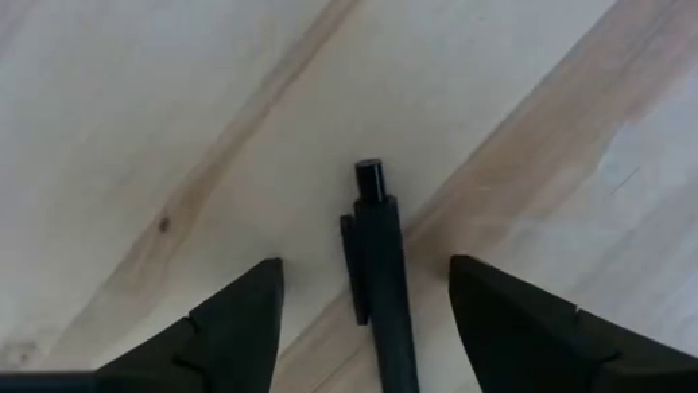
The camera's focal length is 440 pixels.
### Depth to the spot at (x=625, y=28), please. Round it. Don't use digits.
Ten centimetres

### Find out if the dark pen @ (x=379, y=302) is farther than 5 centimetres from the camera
Yep

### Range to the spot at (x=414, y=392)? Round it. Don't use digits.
Eleven centimetres

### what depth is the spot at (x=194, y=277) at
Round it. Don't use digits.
Ten centimetres

